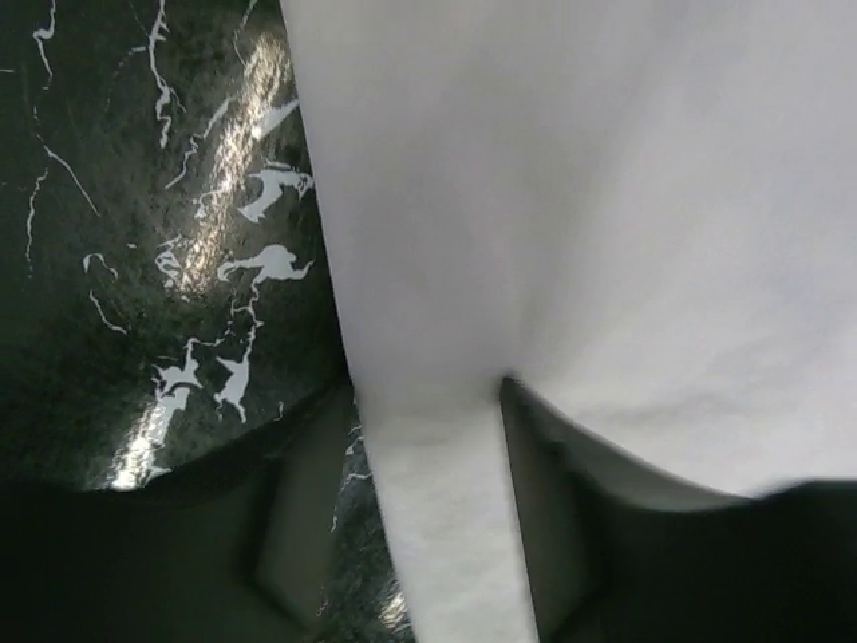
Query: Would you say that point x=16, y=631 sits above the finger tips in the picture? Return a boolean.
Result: False.
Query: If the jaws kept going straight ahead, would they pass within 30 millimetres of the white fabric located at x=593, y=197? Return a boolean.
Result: false
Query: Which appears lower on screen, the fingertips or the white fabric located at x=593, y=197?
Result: In the 2D image, the fingertips appear lower than the white fabric located at x=593, y=197.
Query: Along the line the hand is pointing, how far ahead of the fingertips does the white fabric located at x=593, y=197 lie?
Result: I'd say 25 millimetres.
